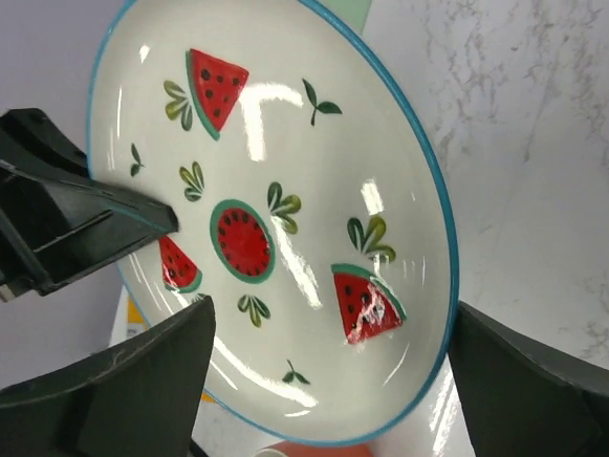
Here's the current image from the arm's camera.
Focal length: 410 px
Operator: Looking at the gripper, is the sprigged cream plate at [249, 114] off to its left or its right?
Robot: Left
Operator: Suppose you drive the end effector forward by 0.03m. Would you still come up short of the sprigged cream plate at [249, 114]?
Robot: Yes
